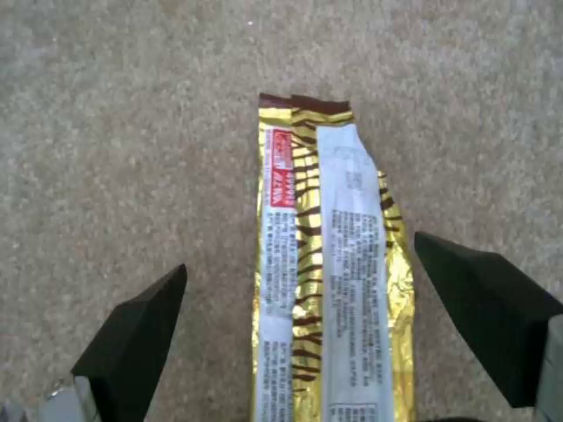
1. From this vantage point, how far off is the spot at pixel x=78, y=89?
About 0.151m.
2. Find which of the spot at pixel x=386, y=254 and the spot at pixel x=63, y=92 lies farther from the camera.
The spot at pixel x=63, y=92.
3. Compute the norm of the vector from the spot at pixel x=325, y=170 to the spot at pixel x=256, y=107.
About 0.046m.
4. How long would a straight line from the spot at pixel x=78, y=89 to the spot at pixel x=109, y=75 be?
About 0.017m.
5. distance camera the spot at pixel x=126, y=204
About 0.135m.
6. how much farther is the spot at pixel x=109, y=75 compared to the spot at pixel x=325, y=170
About 0.021m.
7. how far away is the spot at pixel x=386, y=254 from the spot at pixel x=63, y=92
About 0.173m.
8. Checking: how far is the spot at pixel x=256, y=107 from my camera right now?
About 0.150m.
